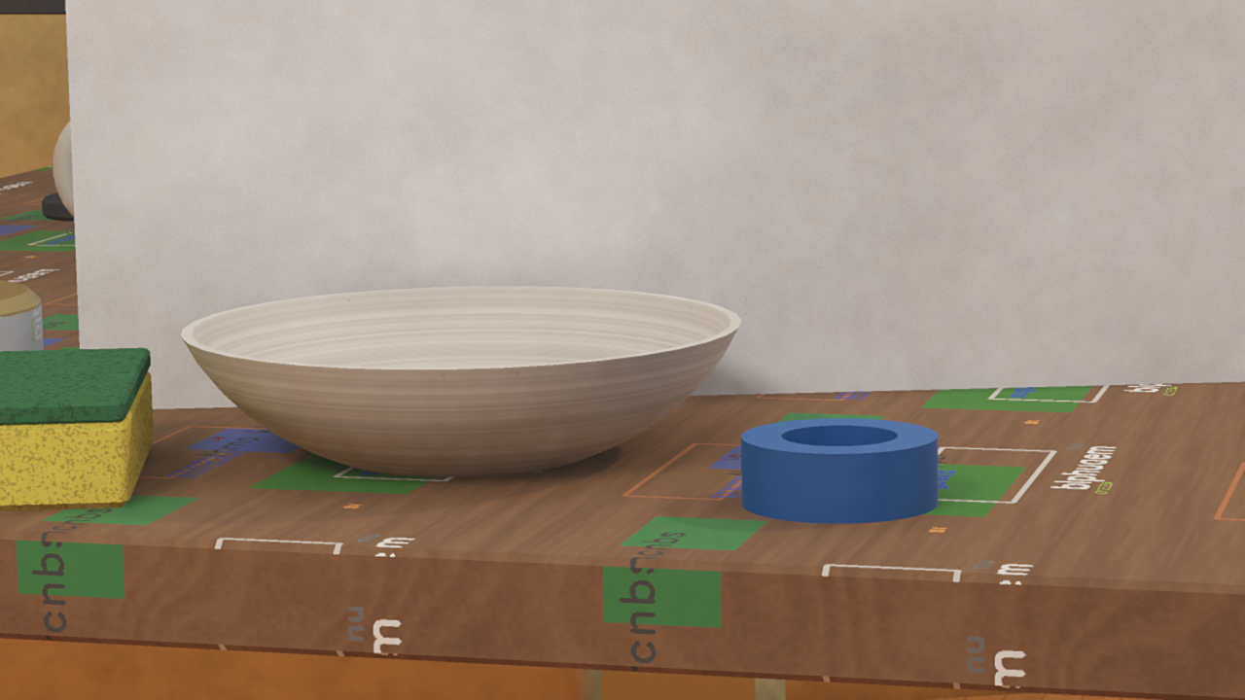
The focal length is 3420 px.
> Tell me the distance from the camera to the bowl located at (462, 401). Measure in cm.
94.4
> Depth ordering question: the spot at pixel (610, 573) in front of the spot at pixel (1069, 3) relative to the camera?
Yes.
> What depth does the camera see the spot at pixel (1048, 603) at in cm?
84.7
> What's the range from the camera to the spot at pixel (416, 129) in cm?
110.1
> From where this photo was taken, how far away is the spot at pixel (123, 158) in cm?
109.7
